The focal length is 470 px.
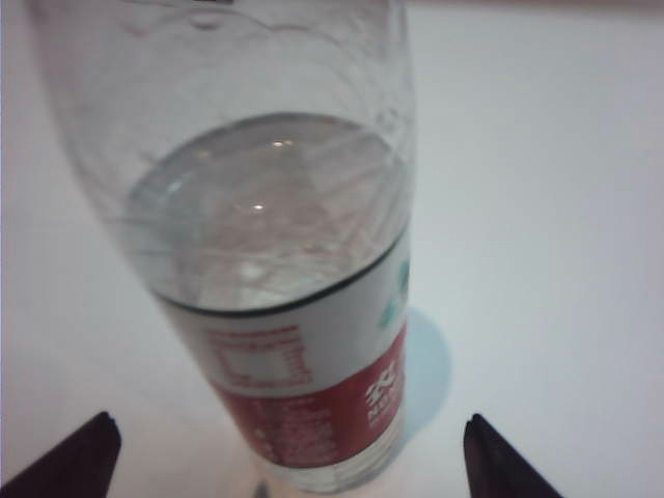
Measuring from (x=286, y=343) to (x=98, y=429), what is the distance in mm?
42

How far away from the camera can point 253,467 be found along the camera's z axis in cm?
19.0

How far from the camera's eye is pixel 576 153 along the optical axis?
29.3cm

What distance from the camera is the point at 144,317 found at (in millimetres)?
243

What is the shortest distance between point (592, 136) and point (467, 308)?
158mm

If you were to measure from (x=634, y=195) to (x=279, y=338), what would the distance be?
250mm

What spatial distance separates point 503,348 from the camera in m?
0.213

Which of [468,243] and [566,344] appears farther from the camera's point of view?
[468,243]

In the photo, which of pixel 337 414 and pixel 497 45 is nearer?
pixel 337 414

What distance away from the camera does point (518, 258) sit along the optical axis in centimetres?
24.5

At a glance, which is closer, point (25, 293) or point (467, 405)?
point (467, 405)

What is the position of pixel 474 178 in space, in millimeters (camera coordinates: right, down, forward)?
(83, -42, 286)

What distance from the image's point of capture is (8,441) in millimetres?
207

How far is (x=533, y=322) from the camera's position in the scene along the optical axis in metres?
0.220

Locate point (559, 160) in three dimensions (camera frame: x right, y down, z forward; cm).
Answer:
(13.6, -5.3, 29.0)

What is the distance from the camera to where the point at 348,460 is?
0.511ft

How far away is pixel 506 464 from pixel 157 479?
0.157 meters

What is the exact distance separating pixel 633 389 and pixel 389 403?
0.116 metres

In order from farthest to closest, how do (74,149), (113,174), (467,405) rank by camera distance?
(74,149) → (113,174) → (467,405)

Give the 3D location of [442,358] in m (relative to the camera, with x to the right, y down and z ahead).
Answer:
(0.047, 0.050, 0.213)

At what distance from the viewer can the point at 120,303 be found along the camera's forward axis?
251 mm

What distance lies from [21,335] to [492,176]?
0.899ft

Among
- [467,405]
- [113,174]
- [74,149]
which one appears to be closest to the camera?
[467,405]
